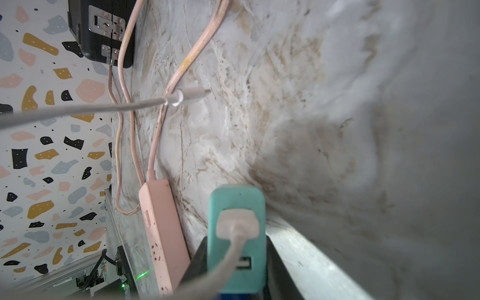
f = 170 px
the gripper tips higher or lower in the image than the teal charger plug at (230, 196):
lower
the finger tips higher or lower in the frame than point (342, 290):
higher
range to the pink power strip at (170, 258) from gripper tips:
4.9 inches
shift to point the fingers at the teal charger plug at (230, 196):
0.1 inches left, 1.2 inches up
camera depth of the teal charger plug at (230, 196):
3.3 inches
